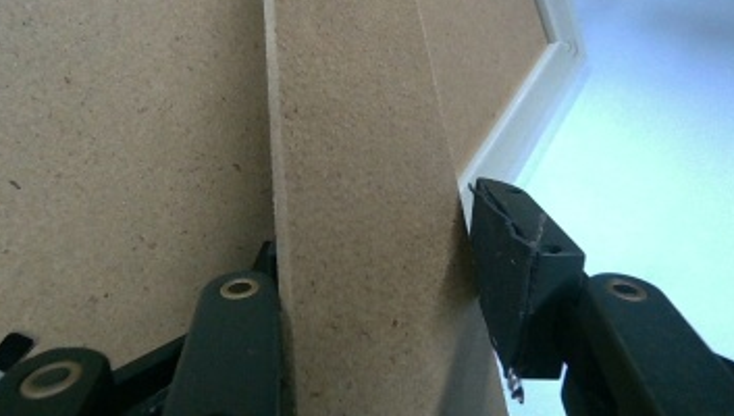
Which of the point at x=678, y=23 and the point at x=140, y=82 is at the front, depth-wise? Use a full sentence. Of the point at x=140, y=82 and the point at x=678, y=23, the one nearer the lens is the point at x=140, y=82.
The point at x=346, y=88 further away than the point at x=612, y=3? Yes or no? No
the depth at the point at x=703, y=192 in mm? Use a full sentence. From the lens, the point at x=703, y=192 is about 190mm away.
